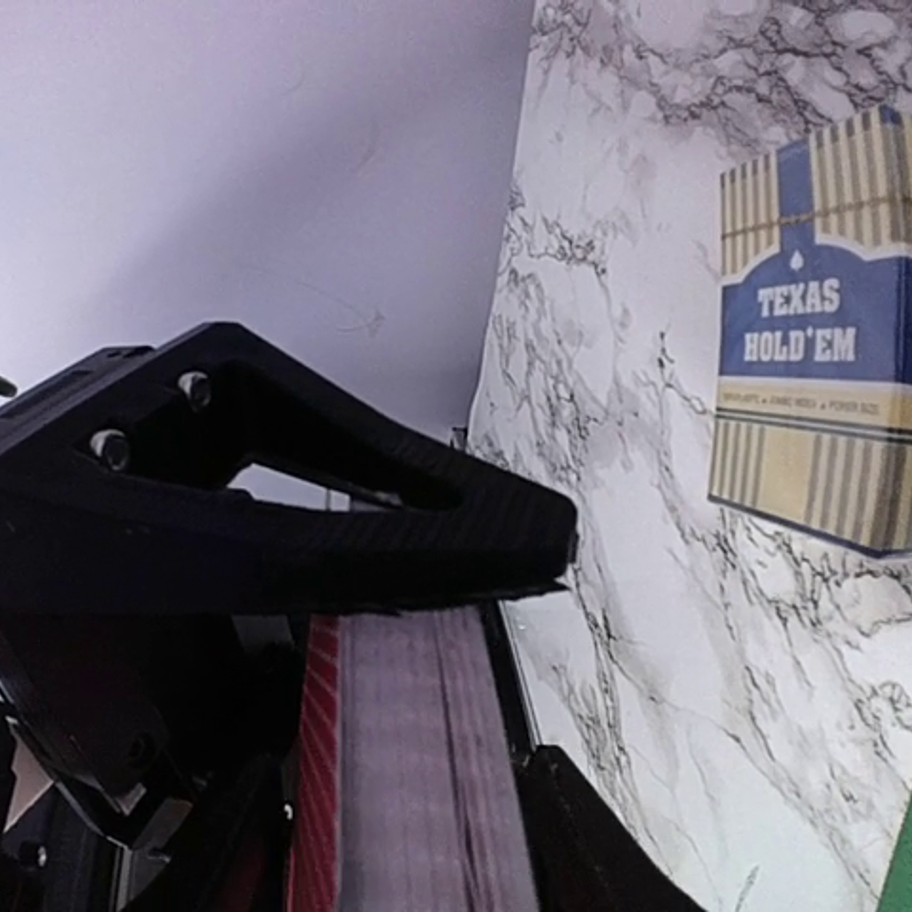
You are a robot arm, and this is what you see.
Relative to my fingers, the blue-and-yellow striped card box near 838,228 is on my right.
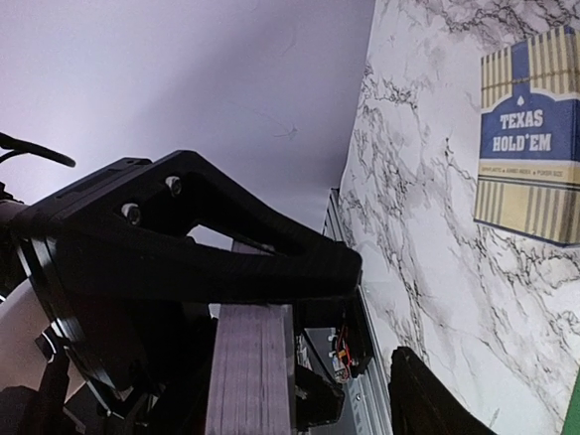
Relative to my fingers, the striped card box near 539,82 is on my right.
